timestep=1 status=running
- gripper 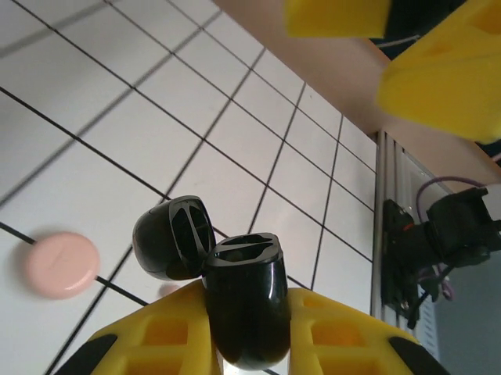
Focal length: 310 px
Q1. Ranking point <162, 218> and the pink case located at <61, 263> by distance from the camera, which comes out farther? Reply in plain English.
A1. That's the pink case located at <61, 263>.

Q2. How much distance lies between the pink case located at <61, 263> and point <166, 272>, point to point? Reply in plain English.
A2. Roughly 177 millimeters in a straight line.

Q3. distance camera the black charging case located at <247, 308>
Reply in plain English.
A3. Approximately 67 millimeters.

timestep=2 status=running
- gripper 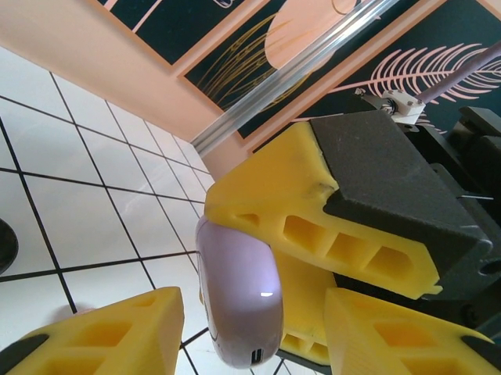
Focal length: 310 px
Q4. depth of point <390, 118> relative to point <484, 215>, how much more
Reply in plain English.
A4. by 21 millimeters

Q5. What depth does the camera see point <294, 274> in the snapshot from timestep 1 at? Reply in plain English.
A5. About 362 millimeters from the camera.

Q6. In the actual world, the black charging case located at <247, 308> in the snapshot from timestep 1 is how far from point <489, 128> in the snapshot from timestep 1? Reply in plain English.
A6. That's roughly 84 millimeters.

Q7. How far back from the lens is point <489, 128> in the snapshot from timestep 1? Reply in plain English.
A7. Close to 87 millimeters.

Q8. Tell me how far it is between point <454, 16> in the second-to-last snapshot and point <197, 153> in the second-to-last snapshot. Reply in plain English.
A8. Straight line: 305 millimeters.

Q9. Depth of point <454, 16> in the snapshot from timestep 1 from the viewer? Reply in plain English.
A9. 83 millimeters or so.

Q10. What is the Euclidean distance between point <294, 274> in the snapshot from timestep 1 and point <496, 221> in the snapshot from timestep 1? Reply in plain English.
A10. About 252 millimeters, straight-line.

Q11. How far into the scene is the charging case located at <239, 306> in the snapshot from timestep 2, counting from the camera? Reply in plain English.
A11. About 80 millimeters.

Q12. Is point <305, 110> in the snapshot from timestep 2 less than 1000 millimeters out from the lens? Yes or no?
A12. Yes

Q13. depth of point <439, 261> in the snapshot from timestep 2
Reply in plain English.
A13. Estimated at 72 millimeters.

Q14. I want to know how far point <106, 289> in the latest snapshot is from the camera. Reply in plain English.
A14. 274 millimeters or so.

